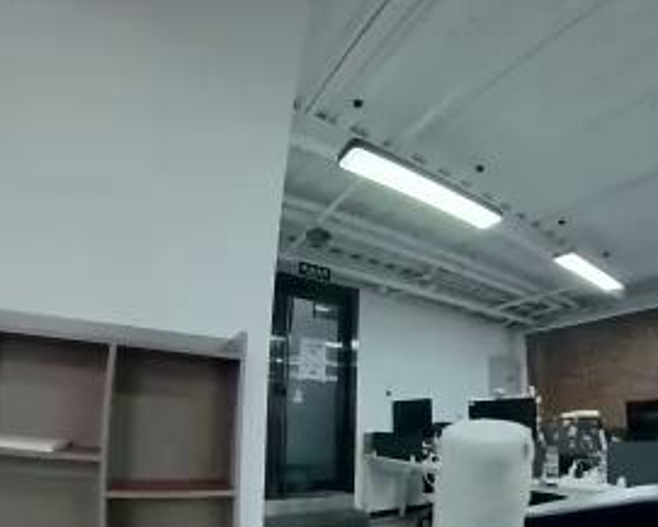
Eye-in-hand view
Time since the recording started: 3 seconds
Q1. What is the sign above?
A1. Door

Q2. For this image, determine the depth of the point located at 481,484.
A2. I'd say 0.10 metres.

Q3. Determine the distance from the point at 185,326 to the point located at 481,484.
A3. approx 0.81 metres

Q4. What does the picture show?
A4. It shows an office with a shelving unit on the left, a dark-framed glass door, desks with monitors, and lit ceiling lights.

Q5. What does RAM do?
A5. RAM temporarily holds the data and programs a computer is currently using.

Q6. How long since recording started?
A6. 3 seconds

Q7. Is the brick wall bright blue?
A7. No, the brick wall is reddish-brown.

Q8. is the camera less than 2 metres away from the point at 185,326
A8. Yes

